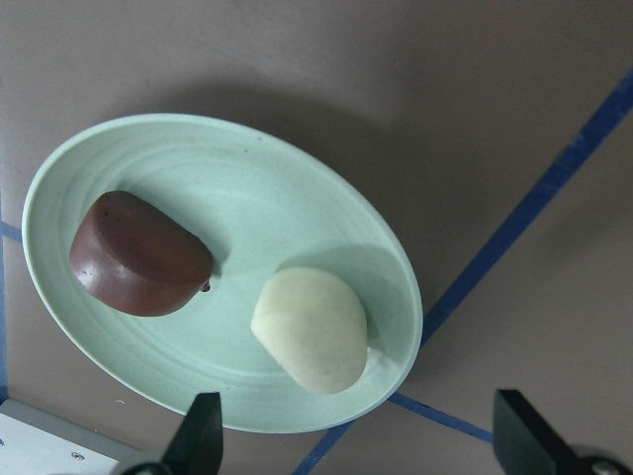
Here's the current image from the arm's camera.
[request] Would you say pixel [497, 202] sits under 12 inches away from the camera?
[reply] Yes
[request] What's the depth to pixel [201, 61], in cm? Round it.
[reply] Approximately 18 centimetres
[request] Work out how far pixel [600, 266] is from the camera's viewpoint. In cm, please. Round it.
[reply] Approximately 20 centimetres
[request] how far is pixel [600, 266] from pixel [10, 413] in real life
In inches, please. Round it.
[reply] Approximately 17 inches
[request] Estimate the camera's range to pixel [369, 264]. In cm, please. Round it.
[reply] Approximately 22 centimetres
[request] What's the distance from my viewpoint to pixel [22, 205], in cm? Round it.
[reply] Approximately 25 centimetres
